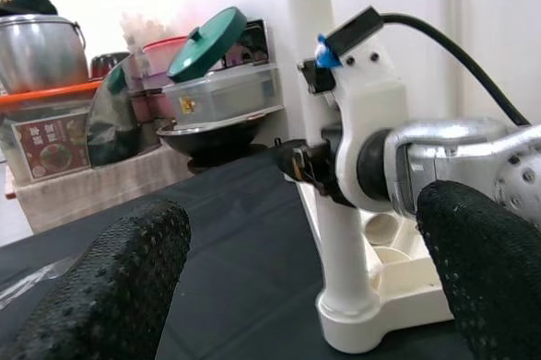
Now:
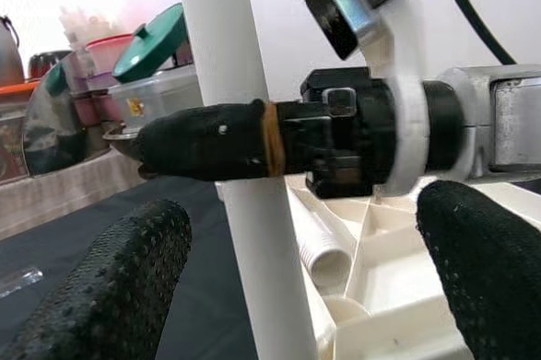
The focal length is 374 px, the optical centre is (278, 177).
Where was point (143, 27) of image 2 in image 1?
[197, 30]
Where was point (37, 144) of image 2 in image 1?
[98, 138]
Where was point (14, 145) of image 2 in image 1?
[78, 138]
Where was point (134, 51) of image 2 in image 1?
[187, 53]
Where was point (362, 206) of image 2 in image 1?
hidden
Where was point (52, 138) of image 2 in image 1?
[112, 133]
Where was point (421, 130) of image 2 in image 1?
moved
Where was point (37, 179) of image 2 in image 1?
[97, 170]
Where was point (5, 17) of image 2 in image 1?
[76, 23]
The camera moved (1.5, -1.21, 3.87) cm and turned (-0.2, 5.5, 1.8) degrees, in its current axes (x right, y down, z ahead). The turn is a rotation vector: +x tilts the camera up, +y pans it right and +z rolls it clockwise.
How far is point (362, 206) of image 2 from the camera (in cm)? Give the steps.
Match in image 1: hidden, so can't triangulate
Depth ≈ 47.5 cm
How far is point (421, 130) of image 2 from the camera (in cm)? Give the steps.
Match in image 1: it moved, so can't triangulate
Depth ≈ 15.6 cm
